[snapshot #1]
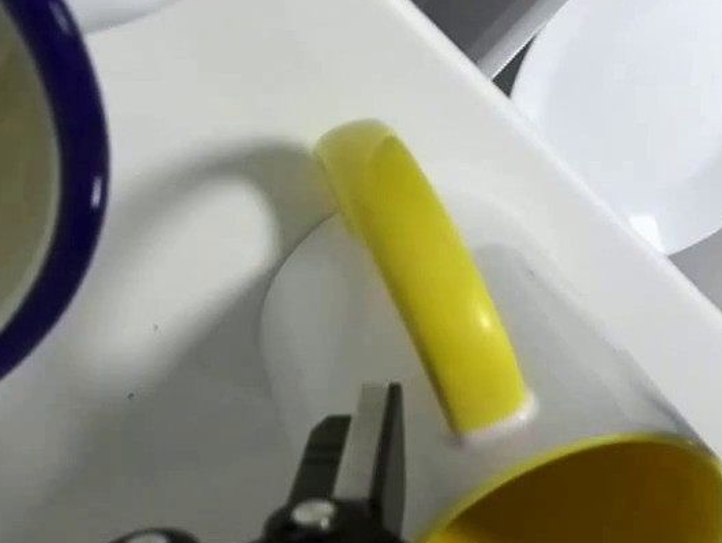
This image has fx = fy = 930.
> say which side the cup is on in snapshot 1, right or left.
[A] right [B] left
A
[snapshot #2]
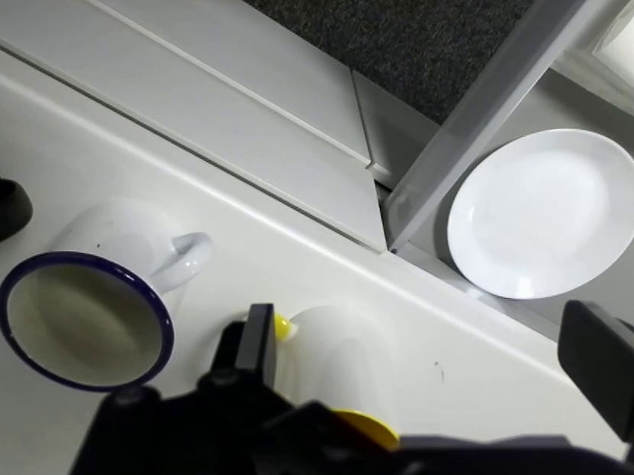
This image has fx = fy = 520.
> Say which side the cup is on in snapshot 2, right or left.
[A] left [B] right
A
